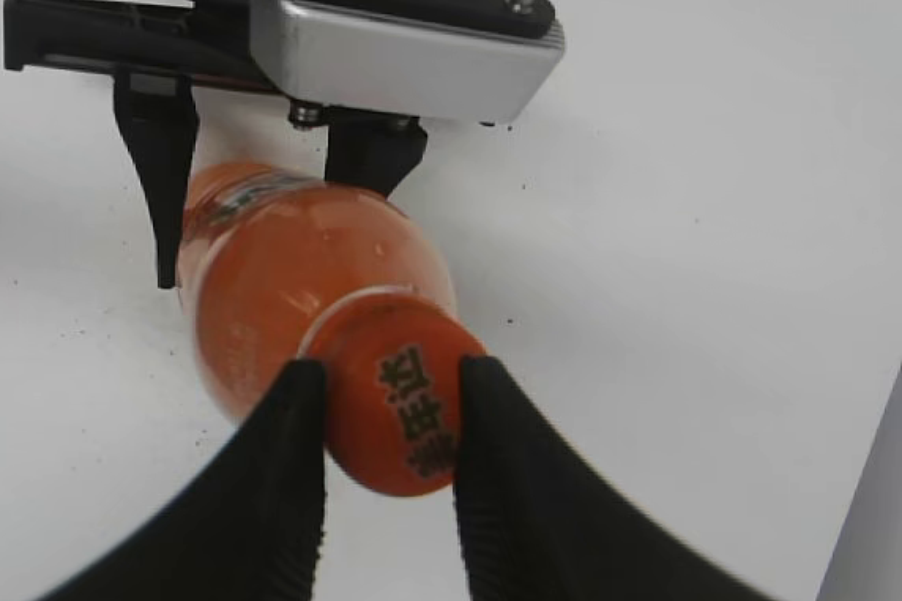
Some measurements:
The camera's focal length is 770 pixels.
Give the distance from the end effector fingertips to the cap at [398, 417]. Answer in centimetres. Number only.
0.5
